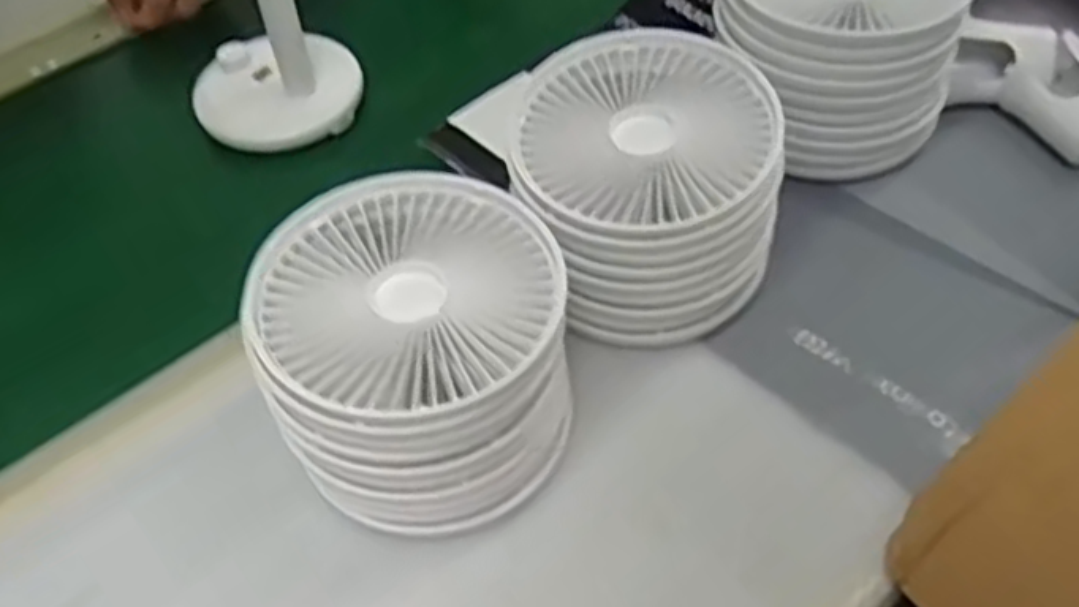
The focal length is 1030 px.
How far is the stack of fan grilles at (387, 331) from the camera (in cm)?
47.2
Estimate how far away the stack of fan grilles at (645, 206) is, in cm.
53.9
